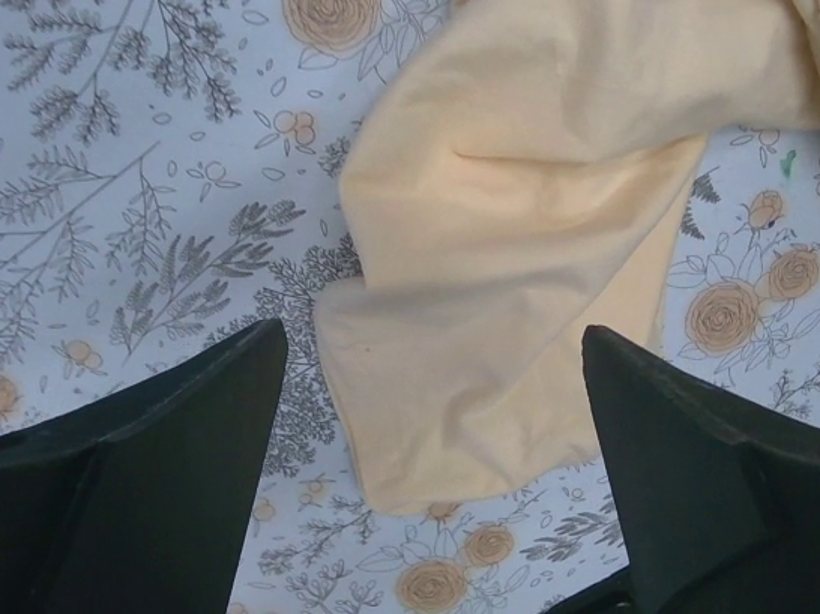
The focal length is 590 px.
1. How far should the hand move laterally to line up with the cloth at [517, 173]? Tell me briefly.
Approximately 3.3 centimeters to the right.
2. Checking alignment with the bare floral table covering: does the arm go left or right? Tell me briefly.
Hmm, left.
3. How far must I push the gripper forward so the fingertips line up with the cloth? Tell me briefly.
Something like 10.0 centimeters.
